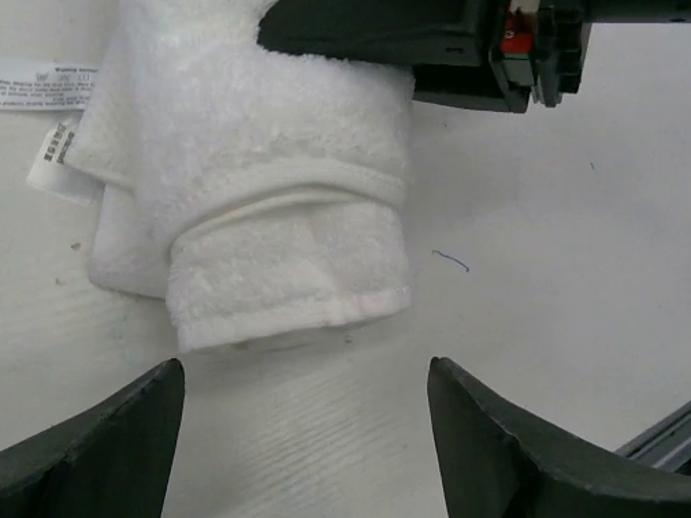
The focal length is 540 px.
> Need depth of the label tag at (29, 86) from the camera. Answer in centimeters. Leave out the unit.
21.2
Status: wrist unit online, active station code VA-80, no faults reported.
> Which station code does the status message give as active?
The active station code is VA-80.
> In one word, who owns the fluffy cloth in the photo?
Unknown
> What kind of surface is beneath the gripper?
A flat, whitish tabletop
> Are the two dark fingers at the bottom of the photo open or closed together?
They are open, with a wide gap between them.
